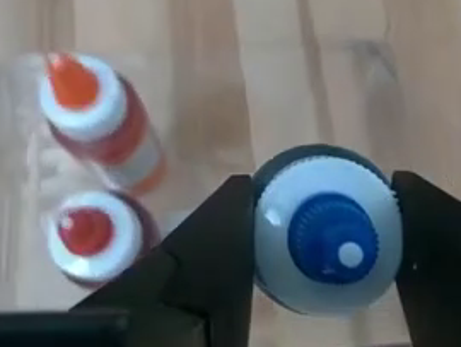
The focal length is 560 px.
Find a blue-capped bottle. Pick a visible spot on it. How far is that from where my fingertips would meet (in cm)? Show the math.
Where the fingertips would meet: at (328, 200), depth ≈ 11.0 cm
Blue-capped bottle: at (328, 219), depth ≈ 8.8 cm
Forward = object depth - fingertip depth = 8.8 - 11.0 = -2.2 cm
Right of the fingertips ≈ -0.2 cm
Down from the fingertips ≈ -0.1 cm
Total distance = √(forward² + right² + down²) = √((-2.2)² + (-0.2)² + (-0.1)²) = 2.2 cm
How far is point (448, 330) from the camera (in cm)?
7.6
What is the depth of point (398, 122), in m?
0.302
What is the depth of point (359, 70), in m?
0.312
